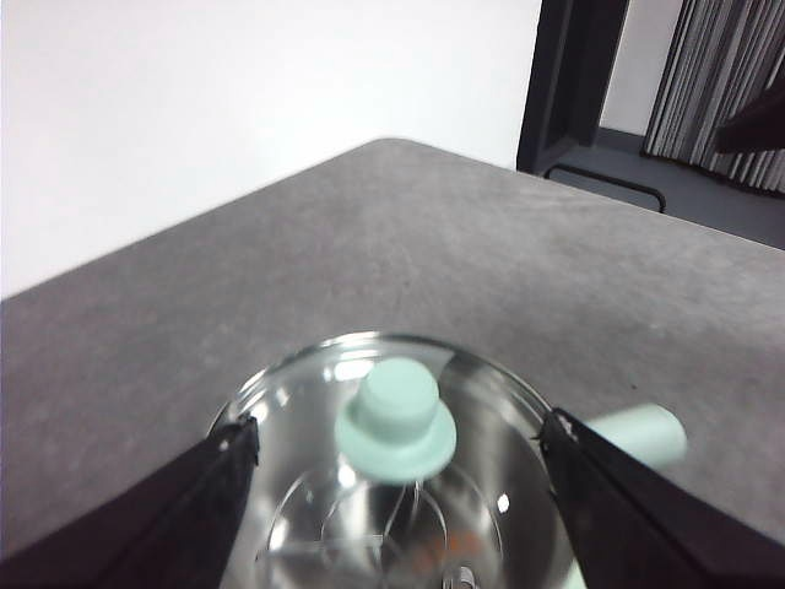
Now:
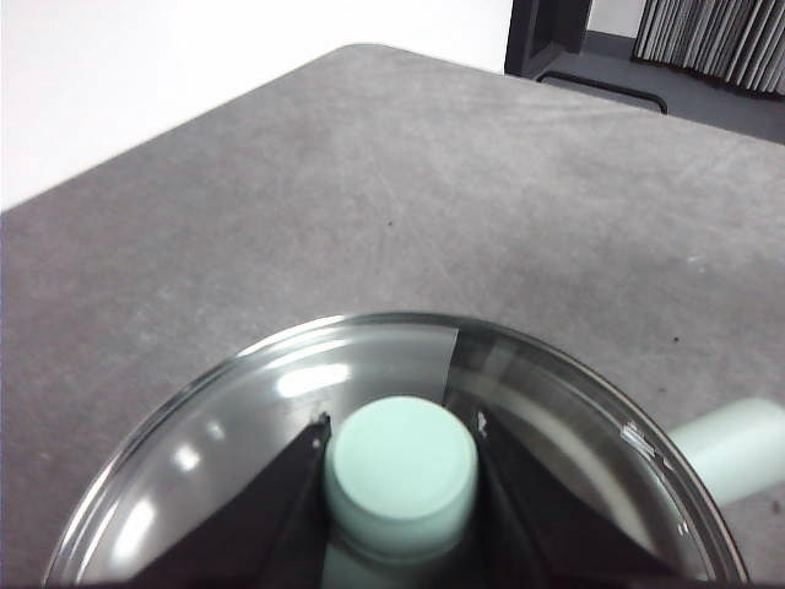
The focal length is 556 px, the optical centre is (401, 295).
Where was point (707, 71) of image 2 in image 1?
[712, 169]
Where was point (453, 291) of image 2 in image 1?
[454, 339]
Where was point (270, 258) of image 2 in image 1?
[308, 305]
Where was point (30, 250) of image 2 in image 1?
[118, 289]
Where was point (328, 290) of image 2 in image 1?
[353, 332]
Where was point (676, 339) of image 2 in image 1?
[634, 387]
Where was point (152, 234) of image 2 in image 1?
[215, 282]
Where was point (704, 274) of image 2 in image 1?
[663, 338]
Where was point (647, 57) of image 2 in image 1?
[655, 153]
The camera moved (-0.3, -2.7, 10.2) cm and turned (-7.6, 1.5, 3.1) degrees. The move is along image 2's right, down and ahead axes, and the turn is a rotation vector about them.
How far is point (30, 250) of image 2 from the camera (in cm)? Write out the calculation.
Same point in image 1: (118, 289)
Lens distortion: small
Corrected for the turn = (118, 289) rotated by (7.6, -1.5, -3.1) degrees = (95, 230)
Shift in x = 95 - 30 = 65 px
Pixels from centre = 95 - 401 = -306 px
Depth = (focal length * move right - pixels from centre * move ahead) / shift = (556 * (-0.3) - (-306) * 10.2) / 65 = (-166.8 - (-3121.2)) / 65 = 2954.4 / 65 = 45.5 cm
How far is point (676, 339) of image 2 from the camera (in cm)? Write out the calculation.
Same point in image 1: (634, 387)
Lens distortion: small
Corrected for the turn = (634, 387) rotated by (7.6, -1.5, -3.1) degrees = (617, 300)
Shift in x = 617 - 676 = -59 px
Pixels from centre = 617 - 401 = 216 px
Depth = (focal length * move right - pixels from centre * move ahead) / shift = (556 * (-0.3) - 216 * 10.2) / (-59) = (-166.8 - 2203.2) / (-59) = -2370 / (-59) = 40.2 cm
